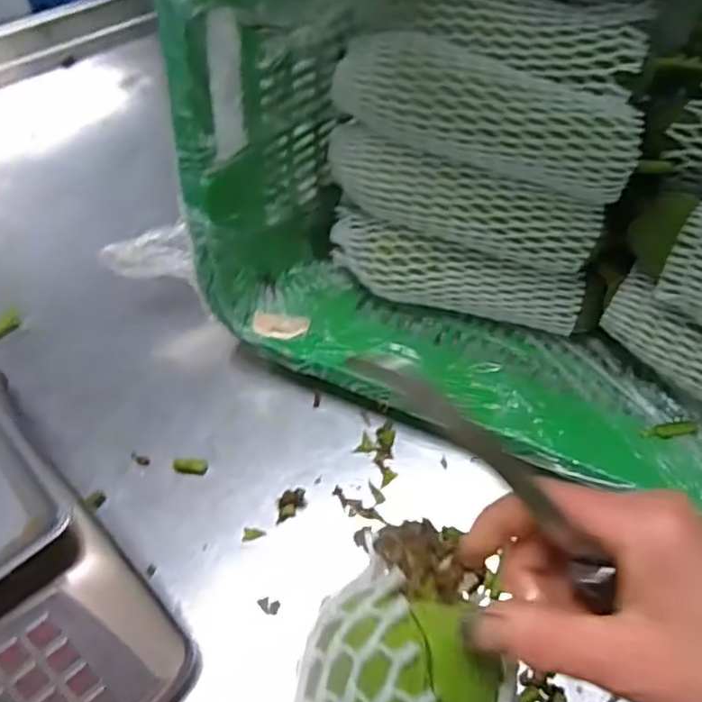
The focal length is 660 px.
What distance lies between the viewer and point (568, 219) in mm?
512

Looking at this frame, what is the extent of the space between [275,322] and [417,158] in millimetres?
190

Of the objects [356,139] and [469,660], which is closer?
[469,660]

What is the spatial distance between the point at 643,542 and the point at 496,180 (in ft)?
1.227

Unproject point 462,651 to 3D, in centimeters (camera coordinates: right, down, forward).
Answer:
(3.9, 10.5, 22.5)

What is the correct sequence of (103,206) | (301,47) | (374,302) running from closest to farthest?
(301,47) < (374,302) < (103,206)

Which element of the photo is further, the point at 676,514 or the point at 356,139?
the point at 356,139

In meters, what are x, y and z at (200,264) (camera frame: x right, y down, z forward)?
(-0.120, -0.070, 0.548)

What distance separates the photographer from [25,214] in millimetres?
731

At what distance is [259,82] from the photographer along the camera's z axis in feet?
1.656

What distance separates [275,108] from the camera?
543 mm

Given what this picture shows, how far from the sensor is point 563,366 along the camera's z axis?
572 millimetres

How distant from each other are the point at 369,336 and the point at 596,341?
20.9 centimetres

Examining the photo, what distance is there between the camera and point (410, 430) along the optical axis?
573mm

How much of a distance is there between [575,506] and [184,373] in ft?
1.568

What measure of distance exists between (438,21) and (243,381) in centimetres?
34.5

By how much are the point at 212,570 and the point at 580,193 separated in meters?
0.410

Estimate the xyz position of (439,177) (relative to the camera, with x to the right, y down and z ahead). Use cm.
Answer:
(7.2, -13.8, 52.3)

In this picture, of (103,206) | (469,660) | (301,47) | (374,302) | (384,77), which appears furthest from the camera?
(103,206)

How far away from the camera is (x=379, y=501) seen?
21.25 inches

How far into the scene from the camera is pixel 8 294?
2.216ft

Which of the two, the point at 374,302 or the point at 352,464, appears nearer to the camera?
the point at 352,464

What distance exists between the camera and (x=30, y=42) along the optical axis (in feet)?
2.908
